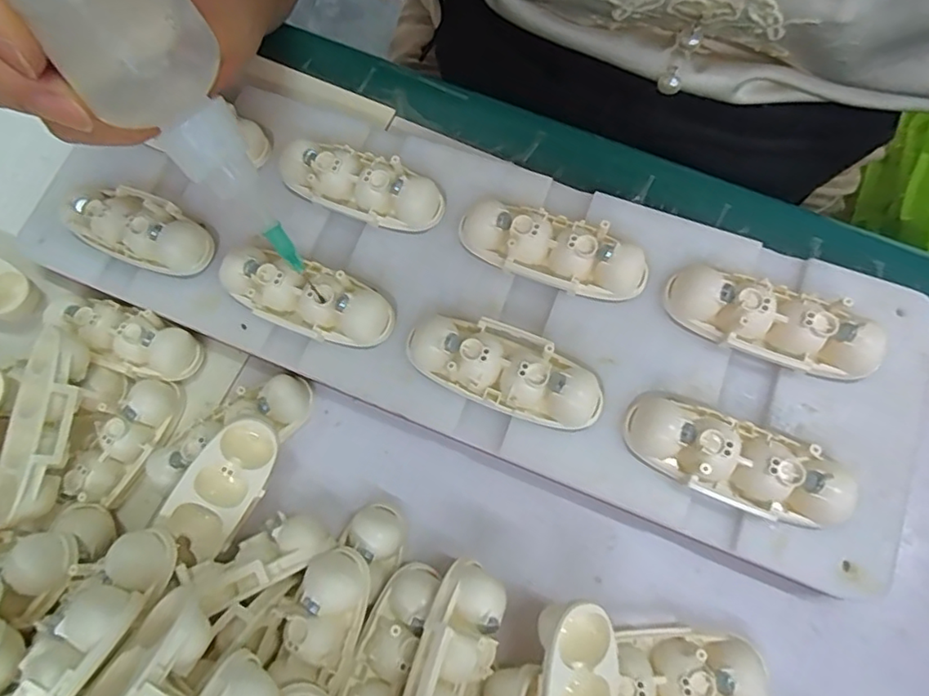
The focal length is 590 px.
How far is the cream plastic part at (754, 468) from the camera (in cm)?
17.2
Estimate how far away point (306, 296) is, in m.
0.193
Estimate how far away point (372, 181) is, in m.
0.204
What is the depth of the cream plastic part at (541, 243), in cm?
19.8
